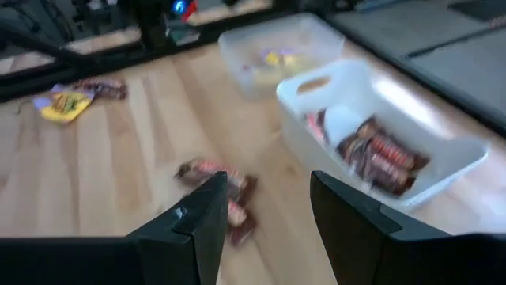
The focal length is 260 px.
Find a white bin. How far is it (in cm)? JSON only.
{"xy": [349, 94], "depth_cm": 38.2}
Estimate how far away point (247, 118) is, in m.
0.404
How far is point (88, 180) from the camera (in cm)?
34.0
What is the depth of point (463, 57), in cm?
196.5
